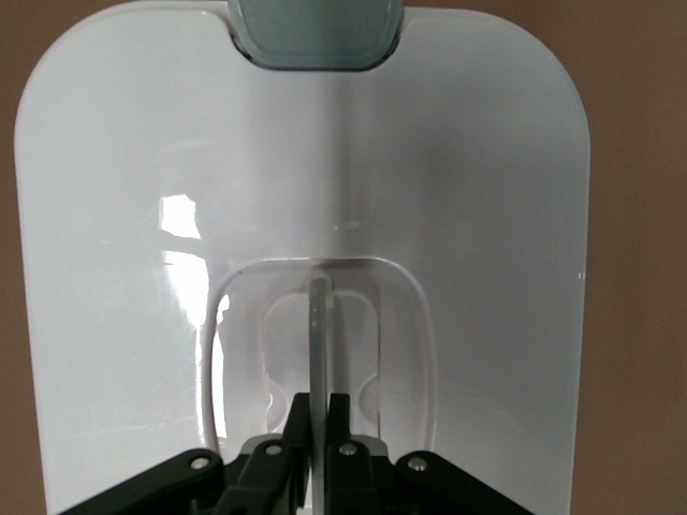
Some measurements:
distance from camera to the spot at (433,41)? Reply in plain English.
The distance from the camera to the spot at (433,41) is 16.9 cm.

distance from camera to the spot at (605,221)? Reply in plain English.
The distance from the camera to the spot at (605,221) is 30.5 cm.

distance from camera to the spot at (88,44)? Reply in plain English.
The distance from the camera to the spot at (88,44) is 15.7 cm.

